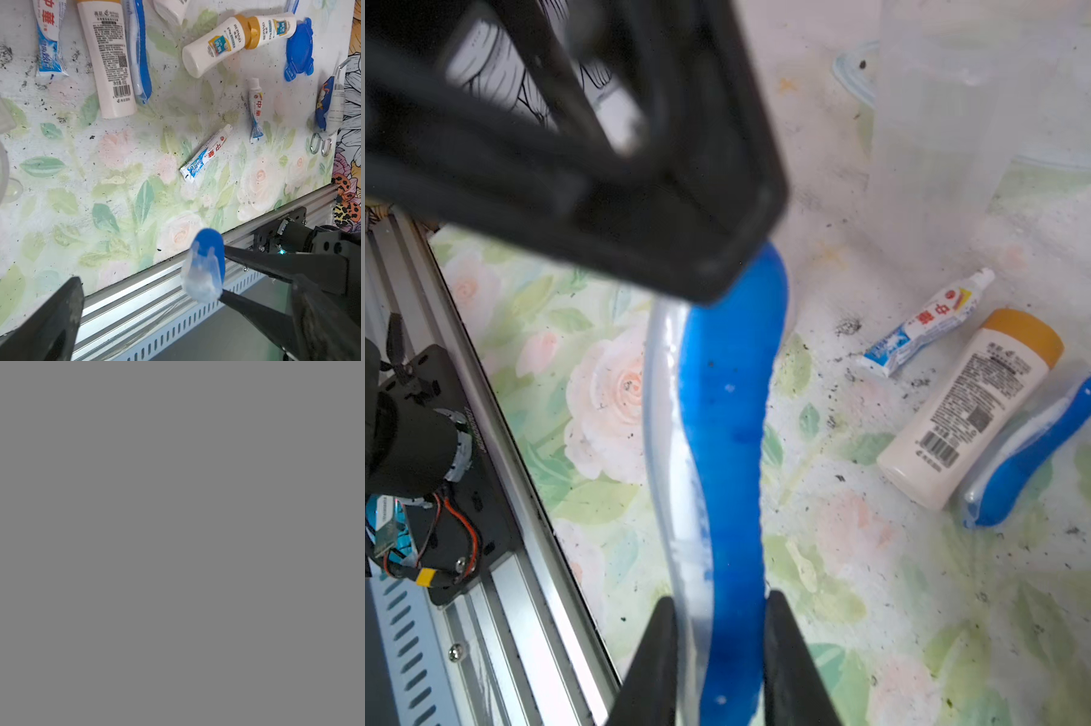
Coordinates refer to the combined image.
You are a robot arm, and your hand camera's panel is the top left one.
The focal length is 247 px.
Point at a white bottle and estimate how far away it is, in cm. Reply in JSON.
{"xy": [105, 49], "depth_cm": 23.0}
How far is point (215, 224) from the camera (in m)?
0.413
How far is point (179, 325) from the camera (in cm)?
38.9
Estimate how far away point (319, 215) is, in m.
0.689
